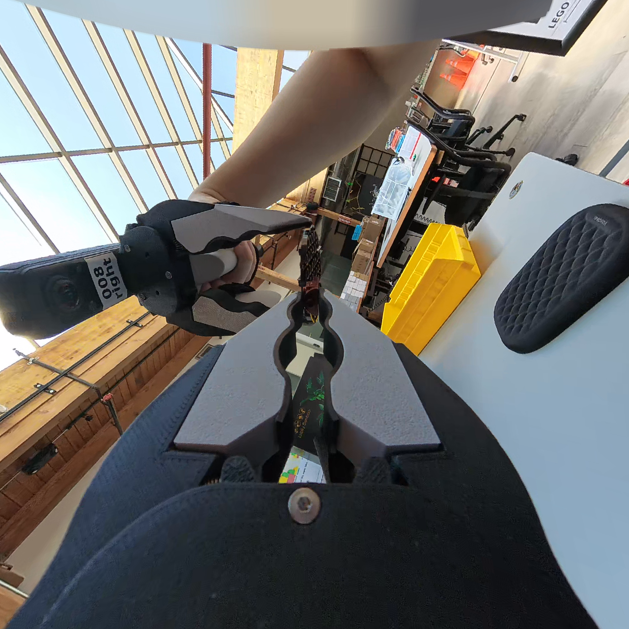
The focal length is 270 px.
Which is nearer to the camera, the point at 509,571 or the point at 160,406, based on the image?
the point at 509,571

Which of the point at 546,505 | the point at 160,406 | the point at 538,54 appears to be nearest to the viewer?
the point at 160,406

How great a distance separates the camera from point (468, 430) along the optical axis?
67 mm

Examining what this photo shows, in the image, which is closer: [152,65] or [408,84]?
[408,84]

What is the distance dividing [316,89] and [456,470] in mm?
315

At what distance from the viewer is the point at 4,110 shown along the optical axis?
3.069 m

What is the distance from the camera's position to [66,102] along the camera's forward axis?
3618mm

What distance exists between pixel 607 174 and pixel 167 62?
22.091ft

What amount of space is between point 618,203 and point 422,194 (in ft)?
4.978

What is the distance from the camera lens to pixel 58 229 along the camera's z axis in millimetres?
3519

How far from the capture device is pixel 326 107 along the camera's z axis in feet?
0.855

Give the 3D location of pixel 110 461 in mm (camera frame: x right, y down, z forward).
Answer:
(-46, 33, 61)

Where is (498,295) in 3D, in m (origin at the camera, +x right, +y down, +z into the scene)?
(0.311, -0.032, 0.460)

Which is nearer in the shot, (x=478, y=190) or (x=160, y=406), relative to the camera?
(x=160, y=406)

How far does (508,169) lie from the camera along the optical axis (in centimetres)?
157.0

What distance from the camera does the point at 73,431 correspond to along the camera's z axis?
3286 mm

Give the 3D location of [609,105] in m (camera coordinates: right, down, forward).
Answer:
(1.612, -1.141, 1.504)

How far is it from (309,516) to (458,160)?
2012 millimetres

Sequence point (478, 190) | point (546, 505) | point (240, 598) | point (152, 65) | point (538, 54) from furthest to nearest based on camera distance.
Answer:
point (152, 65) > point (538, 54) > point (478, 190) > point (546, 505) > point (240, 598)

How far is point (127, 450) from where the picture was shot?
63 mm

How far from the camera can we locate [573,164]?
5.245 feet

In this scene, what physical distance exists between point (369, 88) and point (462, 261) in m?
0.371

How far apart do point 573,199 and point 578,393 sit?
10.87 inches
